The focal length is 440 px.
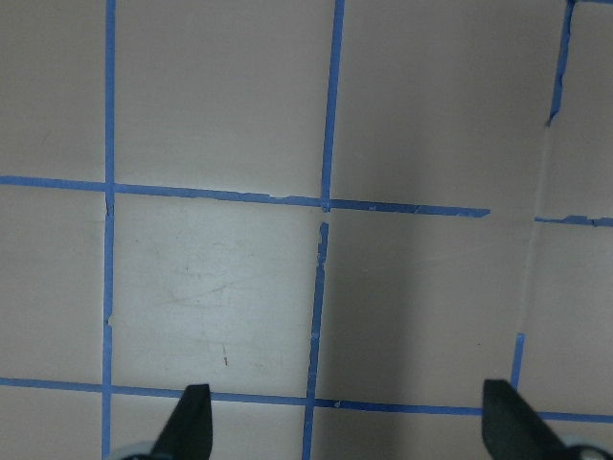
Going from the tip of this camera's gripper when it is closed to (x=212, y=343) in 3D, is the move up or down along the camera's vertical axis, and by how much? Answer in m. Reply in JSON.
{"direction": "down", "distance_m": 0.074}

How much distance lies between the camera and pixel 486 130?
491 mm

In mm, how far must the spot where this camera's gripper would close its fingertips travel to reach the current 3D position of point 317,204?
351

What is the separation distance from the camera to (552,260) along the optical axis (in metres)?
0.511

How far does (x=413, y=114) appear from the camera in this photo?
1.600 feet

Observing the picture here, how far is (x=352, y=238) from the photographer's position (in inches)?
19.92

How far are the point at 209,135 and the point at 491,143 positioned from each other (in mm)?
312

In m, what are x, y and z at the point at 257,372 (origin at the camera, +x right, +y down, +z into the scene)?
(-0.062, 0.167, 0.527)

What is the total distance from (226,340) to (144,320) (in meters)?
0.098

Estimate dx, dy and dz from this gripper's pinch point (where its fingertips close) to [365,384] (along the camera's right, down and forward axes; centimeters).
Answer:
(5.5, 12.5, 37.0)

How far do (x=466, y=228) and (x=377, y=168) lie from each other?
0.404 feet

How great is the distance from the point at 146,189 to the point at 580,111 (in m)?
0.489

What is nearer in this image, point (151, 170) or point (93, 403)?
point (151, 170)

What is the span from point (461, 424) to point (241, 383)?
270mm

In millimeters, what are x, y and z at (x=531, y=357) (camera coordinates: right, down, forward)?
(264, 150, 527)

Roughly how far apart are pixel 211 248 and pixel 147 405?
8.19 inches

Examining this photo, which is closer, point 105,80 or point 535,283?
point 105,80

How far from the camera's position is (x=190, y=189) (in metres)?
0.497

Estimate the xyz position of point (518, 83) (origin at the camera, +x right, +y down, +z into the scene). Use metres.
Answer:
(0.228, -0.161, 0.484)

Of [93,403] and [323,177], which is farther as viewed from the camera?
[93,403]

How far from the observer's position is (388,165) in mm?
495

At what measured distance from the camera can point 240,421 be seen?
536 mm

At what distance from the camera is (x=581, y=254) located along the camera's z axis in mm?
510

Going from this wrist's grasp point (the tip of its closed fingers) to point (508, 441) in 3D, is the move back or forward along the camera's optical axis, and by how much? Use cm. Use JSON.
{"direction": "back", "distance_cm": 3.4}

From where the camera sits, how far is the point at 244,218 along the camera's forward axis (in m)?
0.502
